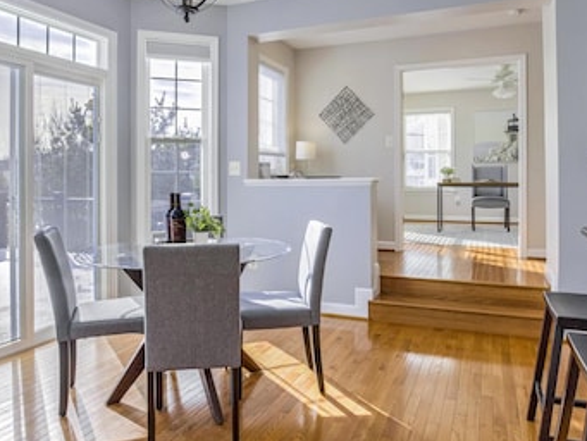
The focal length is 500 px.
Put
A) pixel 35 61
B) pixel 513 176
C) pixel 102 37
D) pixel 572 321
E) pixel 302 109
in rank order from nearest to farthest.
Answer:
pixel 572 321 < pixel 35 61 < pixel 102 37 < pixel 302 109 < pixel 513 176

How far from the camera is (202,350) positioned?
6.93ft

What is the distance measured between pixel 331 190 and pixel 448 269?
4.40 feet

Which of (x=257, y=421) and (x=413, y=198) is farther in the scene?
(x=413, y=198)

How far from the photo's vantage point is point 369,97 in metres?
5.84

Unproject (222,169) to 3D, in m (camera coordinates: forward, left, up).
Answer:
(4.41, 0.63, 0.47)

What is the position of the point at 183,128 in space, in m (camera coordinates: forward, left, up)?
(4.29, 0.97, 0.82)

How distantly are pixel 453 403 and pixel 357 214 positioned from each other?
68.6 inches

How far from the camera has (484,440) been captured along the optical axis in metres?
2.28

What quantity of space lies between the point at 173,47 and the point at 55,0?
105 centimetres

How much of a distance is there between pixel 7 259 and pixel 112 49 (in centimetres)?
181

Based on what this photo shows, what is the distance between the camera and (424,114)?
8.83 m

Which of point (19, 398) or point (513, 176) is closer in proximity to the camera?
point (19, 398)

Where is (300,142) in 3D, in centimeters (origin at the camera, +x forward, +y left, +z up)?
(613, -8, 99)

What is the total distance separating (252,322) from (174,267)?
73 centimetres

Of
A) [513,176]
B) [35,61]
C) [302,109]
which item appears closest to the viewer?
[35,61]

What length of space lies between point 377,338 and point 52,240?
7.49ft

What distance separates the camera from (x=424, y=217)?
29.7ft

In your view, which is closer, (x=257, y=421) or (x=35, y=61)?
(x=257, y=421)

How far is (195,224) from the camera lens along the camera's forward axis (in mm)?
2787

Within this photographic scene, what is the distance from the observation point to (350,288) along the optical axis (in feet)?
13.6

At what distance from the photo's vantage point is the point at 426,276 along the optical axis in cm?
427

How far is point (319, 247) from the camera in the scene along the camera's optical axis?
2.68 meters
